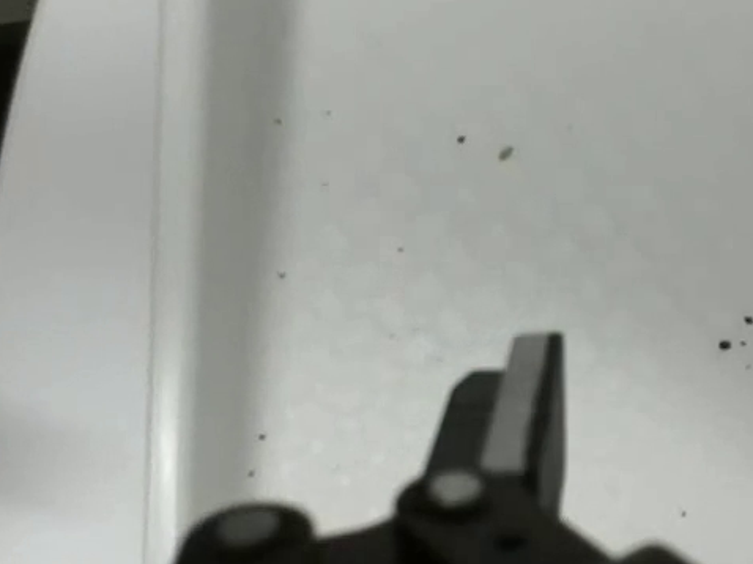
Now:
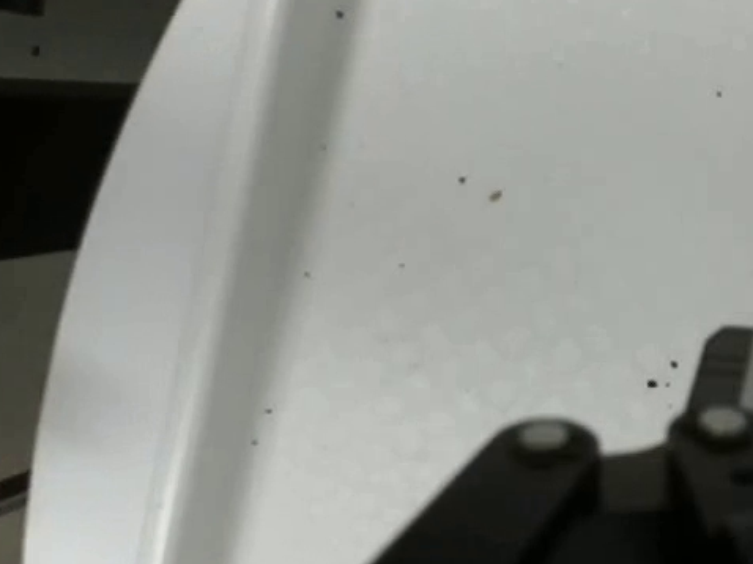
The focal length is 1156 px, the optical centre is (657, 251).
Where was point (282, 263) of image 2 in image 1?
[252, 267]
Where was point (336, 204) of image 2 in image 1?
[307, 187]
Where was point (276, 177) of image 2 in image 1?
[229, 167]
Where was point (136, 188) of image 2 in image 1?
[40, 196]
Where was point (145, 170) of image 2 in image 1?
[48, 174]
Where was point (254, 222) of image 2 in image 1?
[212, 228]
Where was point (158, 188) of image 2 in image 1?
[69, 193]
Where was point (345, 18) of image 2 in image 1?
out of view
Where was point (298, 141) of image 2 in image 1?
[247, 118]
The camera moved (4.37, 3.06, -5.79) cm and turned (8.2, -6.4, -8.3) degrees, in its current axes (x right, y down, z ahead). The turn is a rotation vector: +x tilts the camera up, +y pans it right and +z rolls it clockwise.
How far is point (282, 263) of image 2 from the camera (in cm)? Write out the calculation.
Same point in image 1: (252, 267)
Lens distortion: small
Without the rotation = (252, 267) rotated by (-8.2, 6.4, 8.3) degrees = (379, 382)
Shift in y = 382 - 263 = 119 px
Pixels from centre = 382 - 251 = 131 px
Depth = (focal length · move down - pixels from centre · move ahead) / shift = (1156 · 3.06 - 131 · (-5.79)) / 119 = (3537.36 - (-758.49)) / 119 = 4295.85 / 119 = 36.1 cm
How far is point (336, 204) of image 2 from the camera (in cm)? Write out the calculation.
Same point in image 1: (307, 187)
Lens distortion: small
Without the rotation = (307, 187) rotated by (-8.2, 6.4, 8.3) degrees = (444, 312)
Shift in x = 444 - 336 = 108 px
Pixels from centre = 444 - 657 = -213 px
Depth = (focal length · move right - pixels from centre · move ahead) / shift = (1156 · 4.37 - (-213) · (-5.79)) / 108 = (5051.72 - 1233.27) / 108 = 3818.45 / 108 = 35.4 cm
